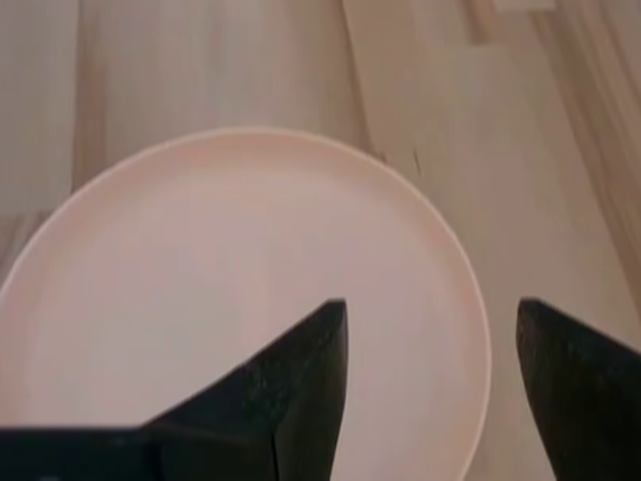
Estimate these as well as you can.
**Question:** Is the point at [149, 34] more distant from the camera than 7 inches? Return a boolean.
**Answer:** True

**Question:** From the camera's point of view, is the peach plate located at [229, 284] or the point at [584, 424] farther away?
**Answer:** The peach plate located at [229, 284].

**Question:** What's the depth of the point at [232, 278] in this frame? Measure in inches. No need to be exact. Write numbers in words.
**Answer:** Nine inches.

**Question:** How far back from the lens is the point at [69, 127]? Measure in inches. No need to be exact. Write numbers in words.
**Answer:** Ten inches.

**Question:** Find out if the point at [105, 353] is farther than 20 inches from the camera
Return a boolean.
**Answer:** False

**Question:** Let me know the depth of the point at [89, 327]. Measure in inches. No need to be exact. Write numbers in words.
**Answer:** Nine inches.

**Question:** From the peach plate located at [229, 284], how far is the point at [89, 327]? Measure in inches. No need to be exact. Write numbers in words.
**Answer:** Two inches.

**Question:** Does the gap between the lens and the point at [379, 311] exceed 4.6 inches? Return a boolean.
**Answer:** True

